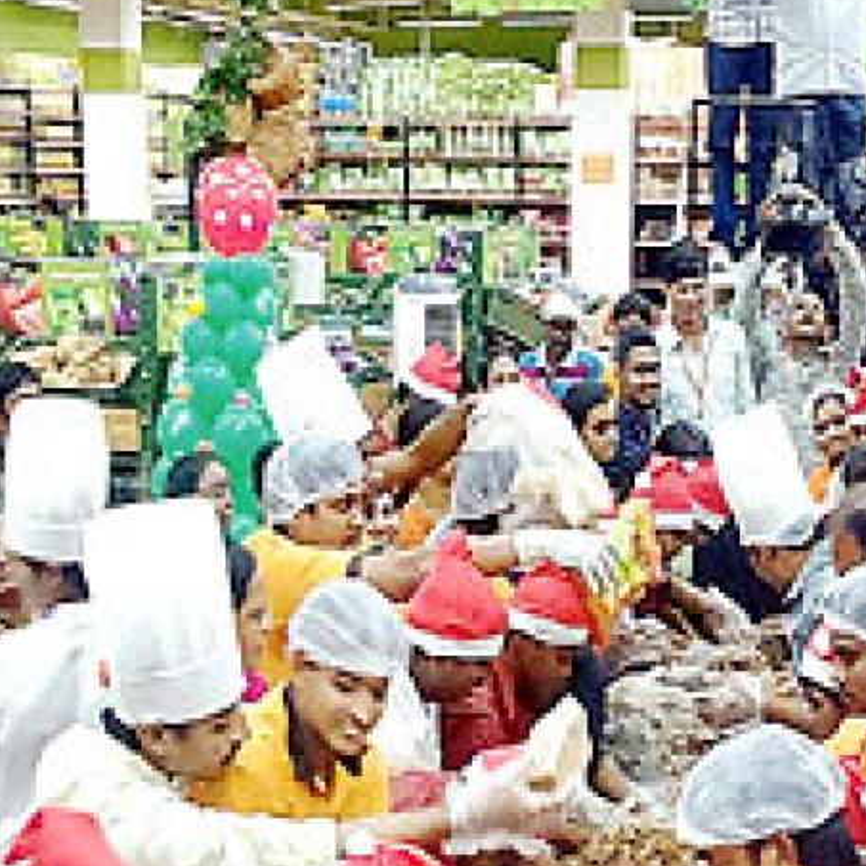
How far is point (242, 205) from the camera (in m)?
5.871
